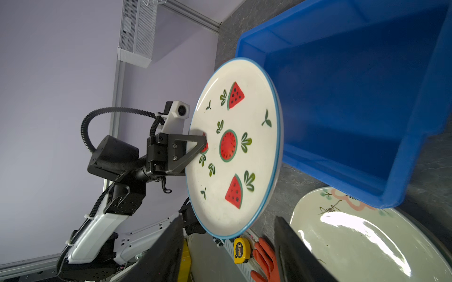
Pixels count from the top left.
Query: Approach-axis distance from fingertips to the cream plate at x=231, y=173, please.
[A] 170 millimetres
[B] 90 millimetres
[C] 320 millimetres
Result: B
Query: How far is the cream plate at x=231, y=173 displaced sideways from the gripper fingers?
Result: right 5 millimetres
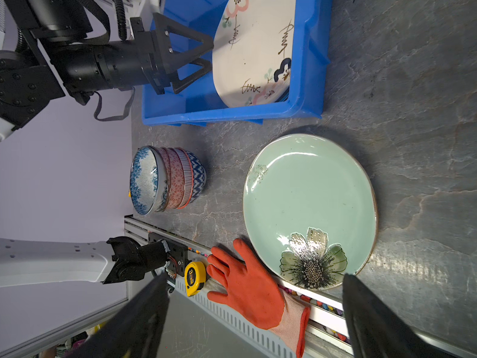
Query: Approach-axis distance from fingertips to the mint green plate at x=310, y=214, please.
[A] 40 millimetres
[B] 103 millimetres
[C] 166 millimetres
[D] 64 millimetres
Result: C
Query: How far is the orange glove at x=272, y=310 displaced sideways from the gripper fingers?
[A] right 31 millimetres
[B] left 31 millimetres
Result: A
